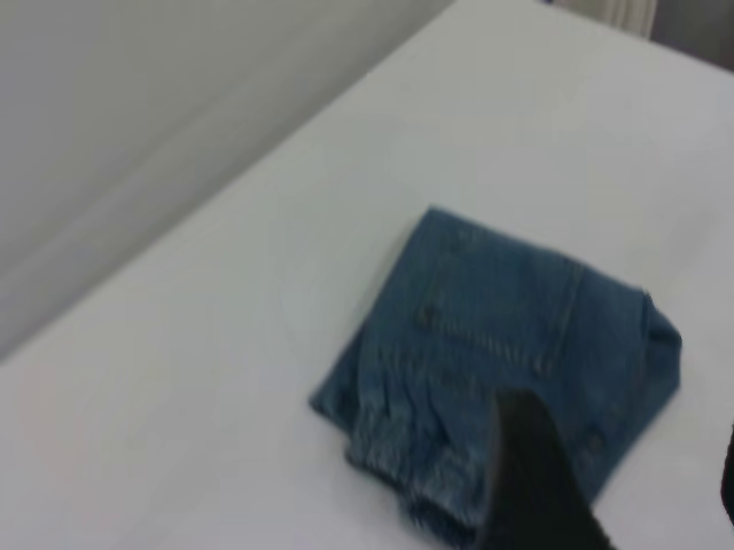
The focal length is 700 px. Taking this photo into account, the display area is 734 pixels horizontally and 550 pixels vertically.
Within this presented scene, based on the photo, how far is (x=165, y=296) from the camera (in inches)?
27.40

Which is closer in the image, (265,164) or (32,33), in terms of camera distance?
(32,33)

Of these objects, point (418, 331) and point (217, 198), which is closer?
point (418, 331)

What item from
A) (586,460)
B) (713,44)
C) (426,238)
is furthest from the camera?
(713,44)

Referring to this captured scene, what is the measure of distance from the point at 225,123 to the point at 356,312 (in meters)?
0.278

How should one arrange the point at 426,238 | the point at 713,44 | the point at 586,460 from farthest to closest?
the point at 713,44
the point at 426,238
the point at 586,460

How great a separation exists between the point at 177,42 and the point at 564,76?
43.9 centimetres

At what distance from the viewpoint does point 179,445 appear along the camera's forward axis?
61.3cm

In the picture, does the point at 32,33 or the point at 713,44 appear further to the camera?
the point at 713,44

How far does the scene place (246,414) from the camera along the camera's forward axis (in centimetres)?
62.4

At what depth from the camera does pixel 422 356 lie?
1.929 ft

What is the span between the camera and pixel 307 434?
0.610 meters

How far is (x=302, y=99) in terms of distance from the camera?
862mm

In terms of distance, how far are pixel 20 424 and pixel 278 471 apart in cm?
24.0

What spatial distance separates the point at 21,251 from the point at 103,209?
87 millimetres

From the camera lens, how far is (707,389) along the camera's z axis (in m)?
0.613

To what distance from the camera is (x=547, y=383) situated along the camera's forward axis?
571 millimetres

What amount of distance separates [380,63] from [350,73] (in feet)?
0.203

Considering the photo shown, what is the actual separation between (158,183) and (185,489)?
331mm

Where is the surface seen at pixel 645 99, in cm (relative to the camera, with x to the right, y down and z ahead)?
(30.6, -20.8, 80.3)

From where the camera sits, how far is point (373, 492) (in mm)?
578

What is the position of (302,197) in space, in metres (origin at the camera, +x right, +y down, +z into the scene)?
(-0.078, -0.091, 0.752)

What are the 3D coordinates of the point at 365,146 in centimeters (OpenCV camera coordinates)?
(-1.1, -15.3, 78.6)
